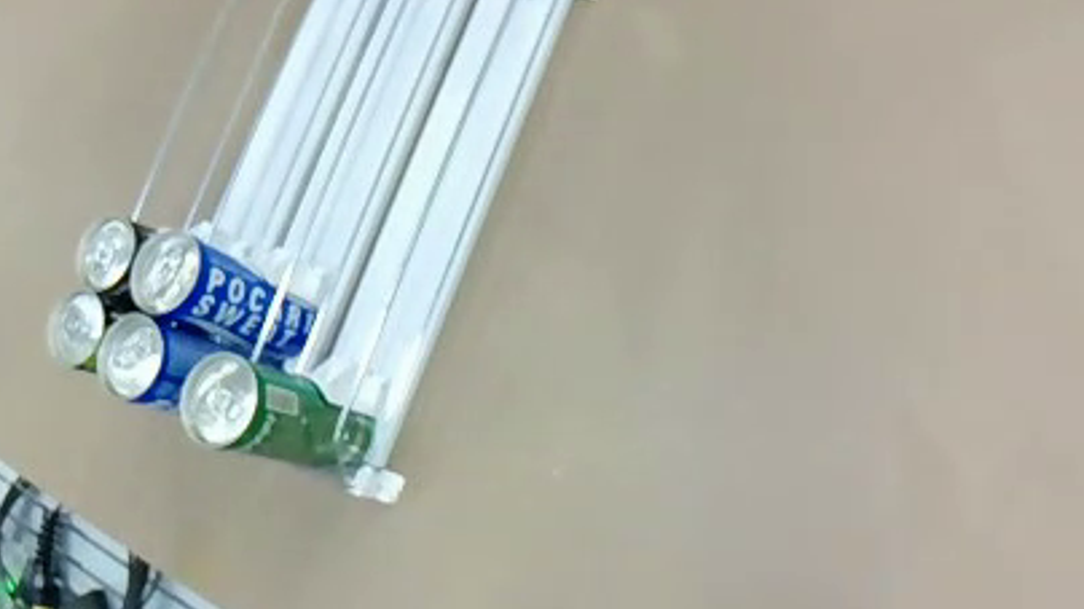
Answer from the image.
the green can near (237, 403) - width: 0.048 m
